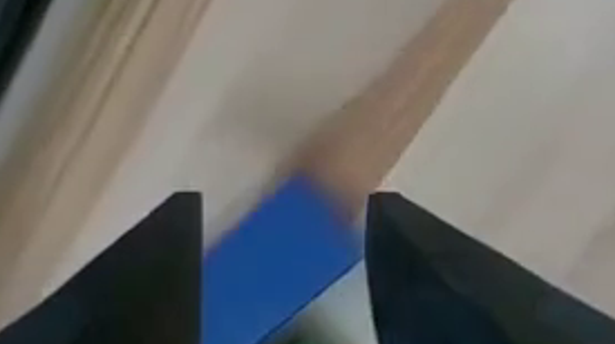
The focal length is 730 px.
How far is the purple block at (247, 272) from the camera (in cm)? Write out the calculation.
Real size ≈ 2.6 cm
Opposite edges: (219, 241), (291, 321)
Apparent size = √((291 − 219)² + (321 − 241)²) = 108 px
Distance from the camera = focal length × real size ÷ apparent size = 730 × 2.6 ÷ 108 = 17.6 cm
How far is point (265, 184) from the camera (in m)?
0.188
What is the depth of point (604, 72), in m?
0.158
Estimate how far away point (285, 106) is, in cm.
18.3
